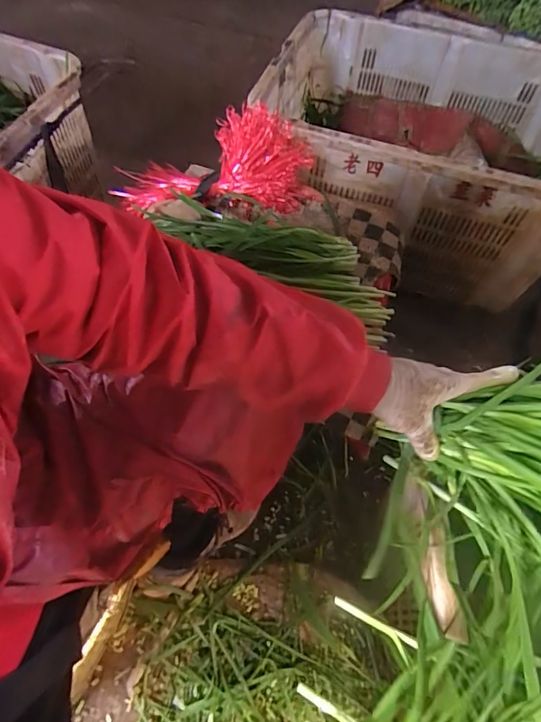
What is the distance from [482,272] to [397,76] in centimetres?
53.8

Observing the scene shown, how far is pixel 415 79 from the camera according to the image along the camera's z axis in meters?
1.037

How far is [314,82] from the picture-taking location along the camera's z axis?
1105 mm

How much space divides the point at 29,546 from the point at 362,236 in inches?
25.16

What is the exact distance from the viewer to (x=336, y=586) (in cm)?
69.7

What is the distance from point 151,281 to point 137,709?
64.9 centimetres

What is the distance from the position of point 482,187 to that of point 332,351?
1.872ft

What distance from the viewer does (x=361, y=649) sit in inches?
25.83

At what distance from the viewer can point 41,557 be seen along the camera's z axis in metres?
0.308

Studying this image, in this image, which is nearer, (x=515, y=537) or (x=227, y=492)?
(x=515, y=537)

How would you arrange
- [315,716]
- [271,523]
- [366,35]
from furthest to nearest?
[366,35], [271,523], [315,716]

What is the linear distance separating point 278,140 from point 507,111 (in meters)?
0.629

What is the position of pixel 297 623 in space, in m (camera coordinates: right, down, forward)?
(0.042, 0.411, 0.682)

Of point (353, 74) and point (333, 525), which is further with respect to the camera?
point (353, 74)

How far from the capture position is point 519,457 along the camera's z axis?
38.9 cm

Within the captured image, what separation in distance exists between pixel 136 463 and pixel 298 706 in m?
0.484

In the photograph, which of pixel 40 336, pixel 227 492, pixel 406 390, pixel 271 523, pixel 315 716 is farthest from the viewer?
pixel 271 523

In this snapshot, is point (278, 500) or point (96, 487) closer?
point (96, 487)

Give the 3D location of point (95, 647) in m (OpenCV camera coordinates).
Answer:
(-0.191, 0.313, 0.475)

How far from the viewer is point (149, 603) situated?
27.05 inches

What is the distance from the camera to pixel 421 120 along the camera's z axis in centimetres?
108.1

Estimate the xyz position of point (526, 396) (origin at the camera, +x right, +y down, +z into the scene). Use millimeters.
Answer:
(243, 34, 412)

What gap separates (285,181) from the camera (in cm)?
75.5
